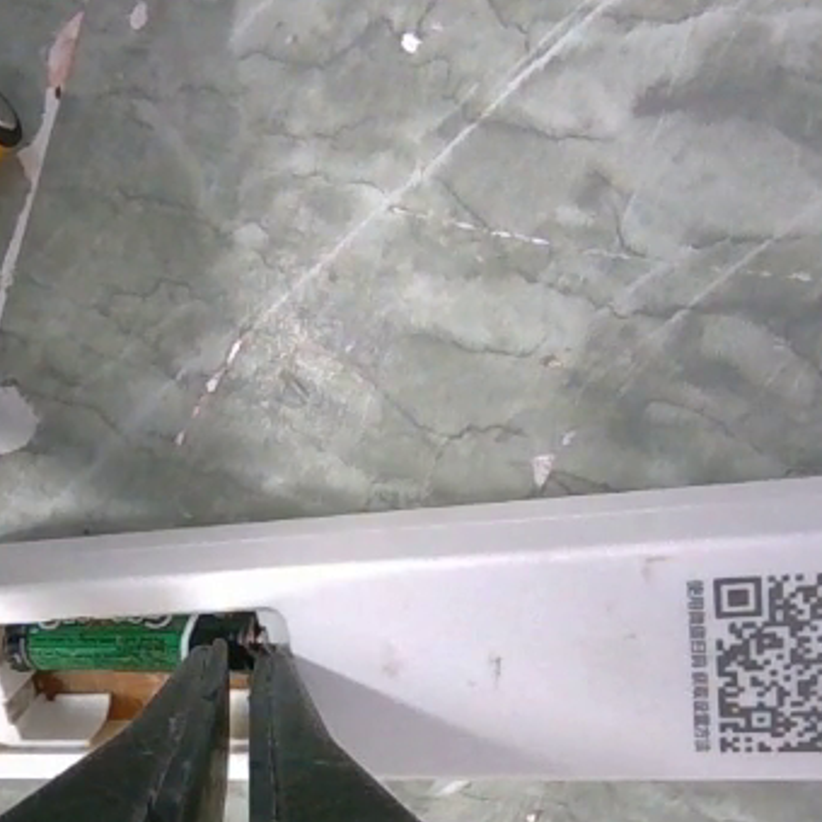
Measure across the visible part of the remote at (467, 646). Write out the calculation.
True size ≈ 3.8 cm
Opposite edges: (467, 506), (467, 777)
Size in the image = 777 - 506 = 271 px
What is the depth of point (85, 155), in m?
0.148
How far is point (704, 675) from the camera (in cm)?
13.1
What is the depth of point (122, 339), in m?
0.158
